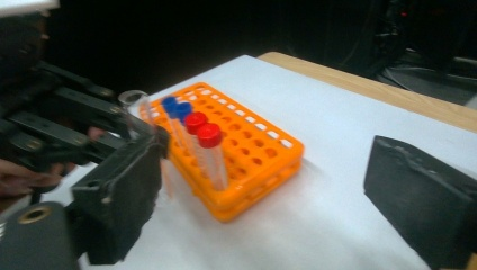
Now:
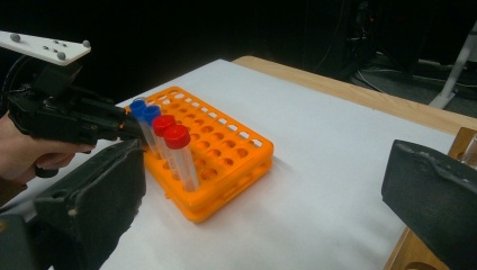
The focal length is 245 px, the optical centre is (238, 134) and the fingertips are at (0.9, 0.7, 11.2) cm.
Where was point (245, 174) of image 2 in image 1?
[274, 175]
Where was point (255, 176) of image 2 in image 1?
[284, 177]
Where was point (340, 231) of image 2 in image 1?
[368, 236]
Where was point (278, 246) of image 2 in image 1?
[306, 251]
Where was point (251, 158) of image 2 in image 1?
[280, 158]
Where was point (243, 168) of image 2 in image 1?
[272, 168]
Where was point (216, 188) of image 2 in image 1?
[244, 188]
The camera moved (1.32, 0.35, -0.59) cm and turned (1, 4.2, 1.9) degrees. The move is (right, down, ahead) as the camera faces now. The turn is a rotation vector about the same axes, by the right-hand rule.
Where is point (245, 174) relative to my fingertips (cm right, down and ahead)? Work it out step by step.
Match in image 1: (274, 175)
Lens distortion: small
Corrected for the turn = (274, 175) rotated by (-1, -4.2, -1.9) degrees = (257, 178)
Shift in x = 257 - 245 = 12 px
Pixels from centre = 257 - 238 = 19 px
Depth = (focal length * move right - pixels from centre * move ahead) / shift = (245 * 1.32 - 19 * (-0.59)) / 12 = (323.4 - (-11.21)) / 12 = 334.61 / 12 = 27.9 cm
Right of the camera = (x - centre x) * depth / focal length = (245 - 238) * 27.9 / 245 = 0.8 cm
Down from the camera = (y - centre y) * depth / focal length = (174 - 134) * 27.9 / 245 = 4.6 cm
From the fingertips = (right, down, depth) - fingertips = (0.8, 4.6, 27.9) - (0.9, 0.7, 11.2) = (-0.1, 3.9, 16.7) cm
Between the fingers? no
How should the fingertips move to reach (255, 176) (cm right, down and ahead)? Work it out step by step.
Match in image 1: (284, 177)
Lens distortion: small
Corrected for the turn = (284, 177) rotated by (-1, -4.2, -1.9) degrees = (267, 180)
Shift in x = 267 - 255 = 12 px
Pixels from centre = 267 - 238 = 29 px
Depth = (focal length * move right - pixels from centre * move ahead) / shift = (245 * 1.32 - 29 * (-0.59)) / 12 = (323.4 - (-17.11)) / 12 = 340.51 / 12 = 28.4 cm
Right of the camera = (x - centre x) * depth / focal length = (255 - 238) * 28.4 / 245 = 2.0 cm
Down from the camera = (y - centre y) * depth / focal length = (176 - 134) * 28.4 / 245 = 4.9 cm
From the fingertips = (right, down, depth) - fingertips = (2.0, 4.9, 28.4) - (0.9, 0.7, 11.2) = (1.1, 4.2, 17.2) cm
Between the fingers? no
